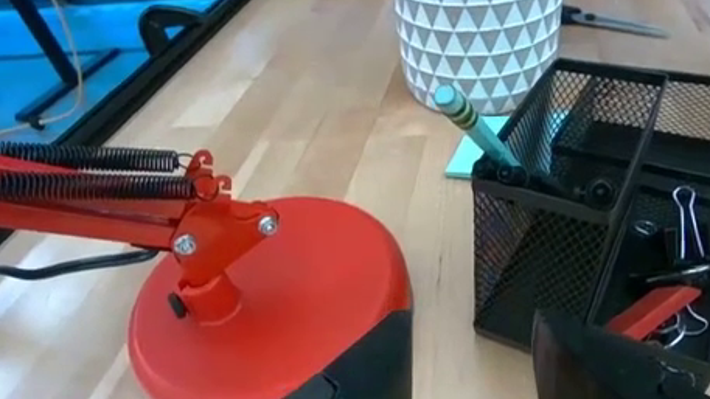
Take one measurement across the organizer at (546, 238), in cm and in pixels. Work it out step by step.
True size ≈ 13.7 cm
Opposite edges: (506, 341), (591, 65)
Size in pixels = √((591 - 506)² + (341 - 65)²) = 289 px
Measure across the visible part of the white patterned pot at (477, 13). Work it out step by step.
True size ≈ 11.7 cm
Opposite edges: (401, 41), (556, 41)
Size in pixels = 556 - 401 = 155 px
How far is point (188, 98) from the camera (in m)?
0.476
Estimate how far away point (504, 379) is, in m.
0.234
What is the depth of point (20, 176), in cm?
16.3
